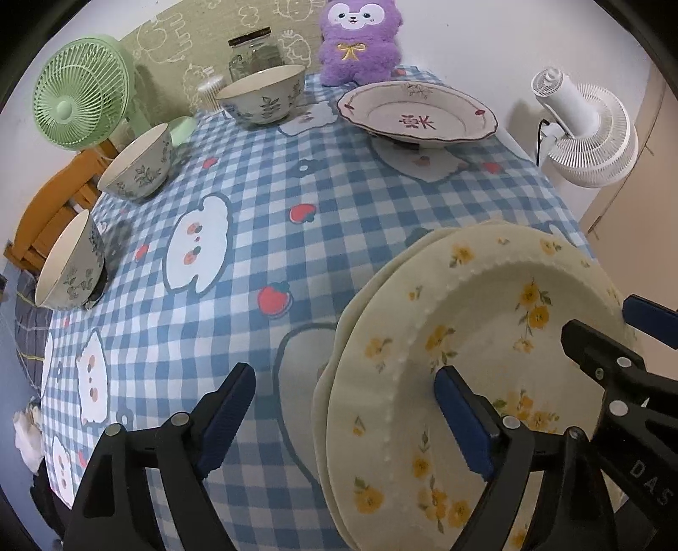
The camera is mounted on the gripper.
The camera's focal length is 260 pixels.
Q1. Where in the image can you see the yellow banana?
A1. I can't see the yellow banana here.

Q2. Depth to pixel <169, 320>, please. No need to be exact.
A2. 18 cm.

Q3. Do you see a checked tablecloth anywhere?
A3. Yep.

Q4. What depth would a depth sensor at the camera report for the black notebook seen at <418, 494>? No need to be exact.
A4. I can't spot any black notebook.

